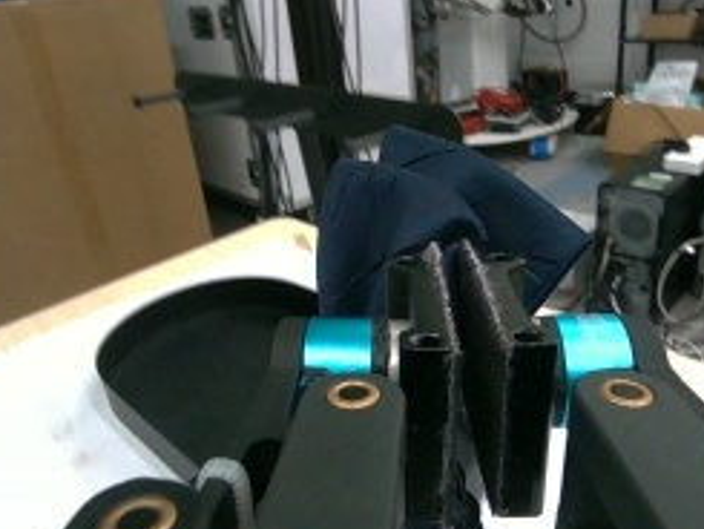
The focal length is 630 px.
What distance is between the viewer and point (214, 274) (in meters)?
0.595

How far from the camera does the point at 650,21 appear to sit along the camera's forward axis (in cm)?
275.3

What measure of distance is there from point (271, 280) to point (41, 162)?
1.515 metres

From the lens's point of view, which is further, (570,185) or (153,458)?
(570,185)

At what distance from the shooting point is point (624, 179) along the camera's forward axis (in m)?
1.498

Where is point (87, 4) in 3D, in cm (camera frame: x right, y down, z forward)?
(-71.1, -70.2, 172.5)

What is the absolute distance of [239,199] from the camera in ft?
8.183

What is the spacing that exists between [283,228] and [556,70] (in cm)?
283.5

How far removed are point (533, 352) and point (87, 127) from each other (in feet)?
6.362

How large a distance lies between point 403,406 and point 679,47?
3.325m

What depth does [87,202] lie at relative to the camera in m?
1.866

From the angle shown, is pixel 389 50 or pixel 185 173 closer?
pixel 185 173

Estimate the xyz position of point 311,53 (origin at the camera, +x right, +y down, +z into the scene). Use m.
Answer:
(-0.082, -0.440, 1.313)

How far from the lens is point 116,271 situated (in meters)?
1.971

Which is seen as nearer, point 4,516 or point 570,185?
point 4,516

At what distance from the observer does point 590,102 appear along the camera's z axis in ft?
9.937

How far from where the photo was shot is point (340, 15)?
4.269 feet
